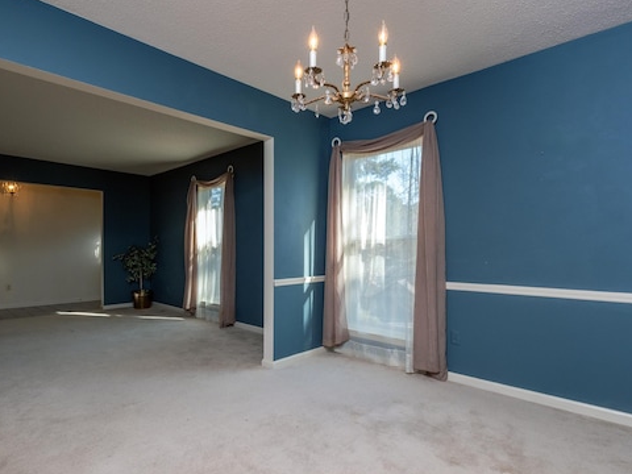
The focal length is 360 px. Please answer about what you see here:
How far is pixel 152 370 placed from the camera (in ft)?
10.4

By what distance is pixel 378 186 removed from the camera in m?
3.74

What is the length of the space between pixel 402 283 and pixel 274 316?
1.29m

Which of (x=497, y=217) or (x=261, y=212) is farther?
(x=261, y=212)

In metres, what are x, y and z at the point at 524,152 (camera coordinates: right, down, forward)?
(1.63, -0.66, 3.02)

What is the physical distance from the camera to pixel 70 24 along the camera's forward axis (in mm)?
2190

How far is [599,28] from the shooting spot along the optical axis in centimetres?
269

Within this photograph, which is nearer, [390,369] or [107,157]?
[390,369]

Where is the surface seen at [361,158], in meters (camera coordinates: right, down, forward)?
(0.46, -0.82, 3.89)

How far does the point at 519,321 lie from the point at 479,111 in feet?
5.84

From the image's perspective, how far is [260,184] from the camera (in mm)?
5039

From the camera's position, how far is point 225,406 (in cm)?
252

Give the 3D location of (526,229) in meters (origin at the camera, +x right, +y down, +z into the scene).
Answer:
(1.64, -0.05, 3.00)

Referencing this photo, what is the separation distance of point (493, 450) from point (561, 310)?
1265 millimetres

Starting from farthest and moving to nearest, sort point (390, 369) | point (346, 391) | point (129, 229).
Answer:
1. point (129, 229)
2. point (390, 369)
3. point (346, 391)

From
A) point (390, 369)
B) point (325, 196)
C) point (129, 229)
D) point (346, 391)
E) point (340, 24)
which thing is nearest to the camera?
point (340, 24)

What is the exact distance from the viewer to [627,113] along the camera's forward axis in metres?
2.65

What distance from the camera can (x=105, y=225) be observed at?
6.54 m

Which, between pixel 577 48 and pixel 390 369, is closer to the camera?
pixel 577 48

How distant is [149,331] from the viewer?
4711 mm

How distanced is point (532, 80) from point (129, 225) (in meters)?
6.76

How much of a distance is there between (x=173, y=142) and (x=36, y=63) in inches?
112

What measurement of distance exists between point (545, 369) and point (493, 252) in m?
0.96
